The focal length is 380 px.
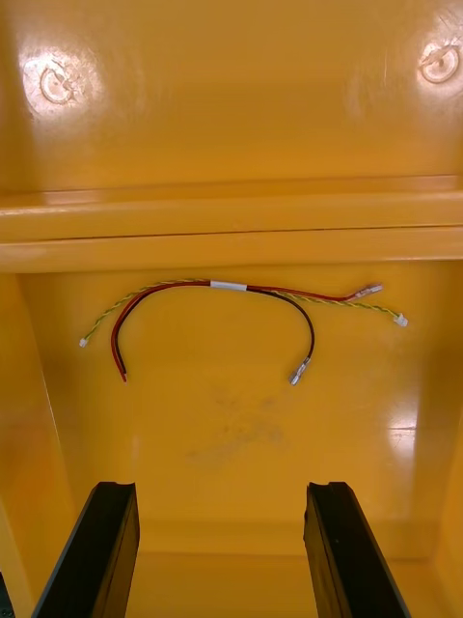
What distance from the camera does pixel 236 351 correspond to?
26.0 centimetres

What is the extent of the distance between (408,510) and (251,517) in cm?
12.6

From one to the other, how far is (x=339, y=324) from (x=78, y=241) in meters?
0.17

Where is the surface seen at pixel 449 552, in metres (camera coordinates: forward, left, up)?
(0.294, -0.176, -0.191)

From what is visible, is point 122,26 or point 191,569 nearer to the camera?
point 122,26

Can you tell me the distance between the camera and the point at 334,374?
0.26 m

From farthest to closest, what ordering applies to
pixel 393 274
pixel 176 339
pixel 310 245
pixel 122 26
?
pixel 176 339, pixel 393 274, pixel 122 26, pixel 310 245

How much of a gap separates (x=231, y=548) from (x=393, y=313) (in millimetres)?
241

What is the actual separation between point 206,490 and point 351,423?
0.413ft

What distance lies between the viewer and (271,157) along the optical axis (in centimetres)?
21.8

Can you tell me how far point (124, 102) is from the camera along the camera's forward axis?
0.695 feet

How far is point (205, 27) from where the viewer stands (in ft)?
0.65

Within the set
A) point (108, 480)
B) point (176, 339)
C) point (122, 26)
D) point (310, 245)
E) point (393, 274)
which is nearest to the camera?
point (310, 245)

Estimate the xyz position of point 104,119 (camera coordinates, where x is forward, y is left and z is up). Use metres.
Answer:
(0.215, 0.068, 0.108)

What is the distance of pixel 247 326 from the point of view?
0.833ft

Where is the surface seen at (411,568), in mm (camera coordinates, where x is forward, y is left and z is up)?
(315, -157, -217)

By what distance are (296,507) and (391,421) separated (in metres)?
0.10

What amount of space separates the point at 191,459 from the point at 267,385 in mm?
87

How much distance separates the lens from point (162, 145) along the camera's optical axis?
0.716ft

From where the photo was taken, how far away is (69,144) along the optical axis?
220mm

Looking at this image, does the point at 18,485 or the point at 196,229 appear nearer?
the point at 196,229

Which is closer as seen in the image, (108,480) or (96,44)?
(96,44)

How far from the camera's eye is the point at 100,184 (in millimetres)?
227
